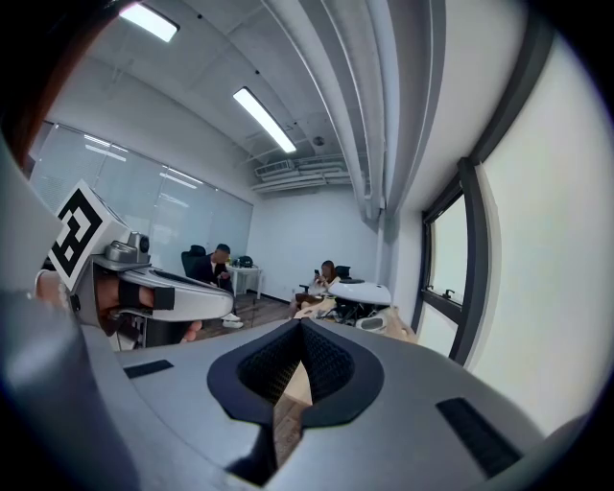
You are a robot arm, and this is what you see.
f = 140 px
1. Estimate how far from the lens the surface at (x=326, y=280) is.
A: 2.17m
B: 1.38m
A: 2.17m
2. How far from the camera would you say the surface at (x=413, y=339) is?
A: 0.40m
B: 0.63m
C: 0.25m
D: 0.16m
B: 0.63m
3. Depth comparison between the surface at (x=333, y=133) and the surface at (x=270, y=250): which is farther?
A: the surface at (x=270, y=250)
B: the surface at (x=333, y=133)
A: the surface at (x=270, y=250)
